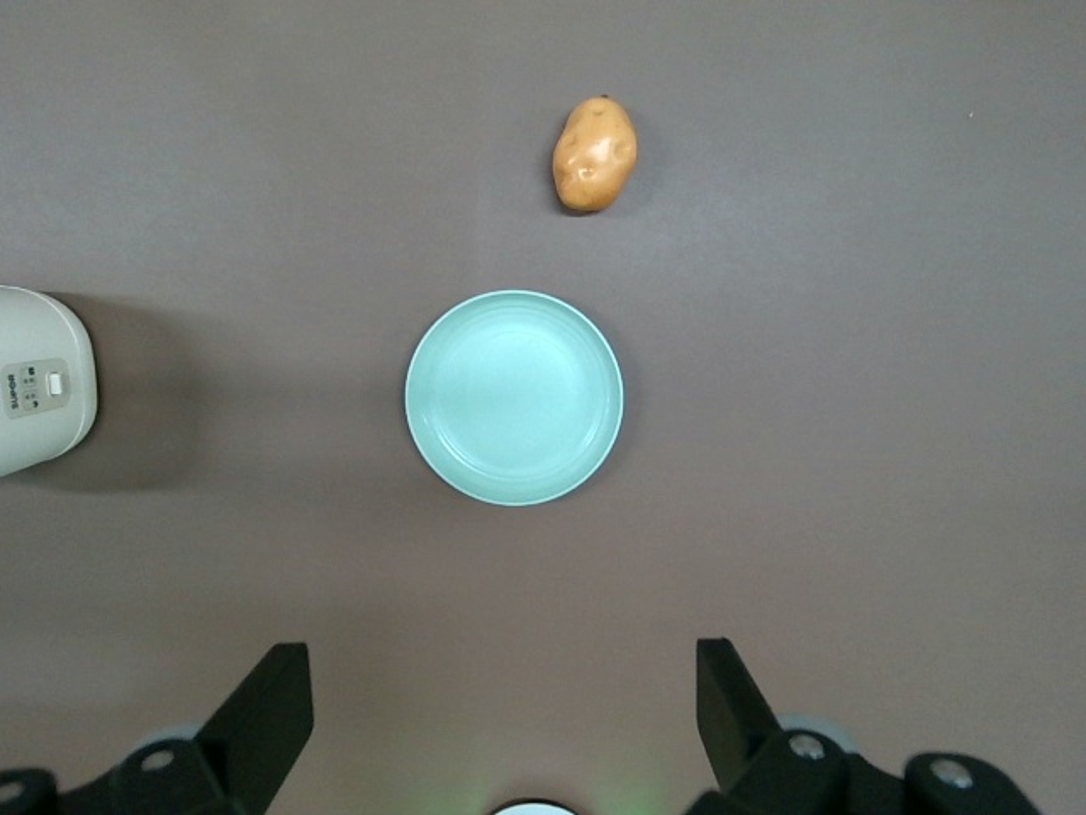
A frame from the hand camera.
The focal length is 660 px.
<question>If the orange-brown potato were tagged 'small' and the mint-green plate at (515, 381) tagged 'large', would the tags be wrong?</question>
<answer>no</answer>
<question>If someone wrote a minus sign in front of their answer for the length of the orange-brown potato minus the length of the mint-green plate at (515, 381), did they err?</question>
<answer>no</answer>
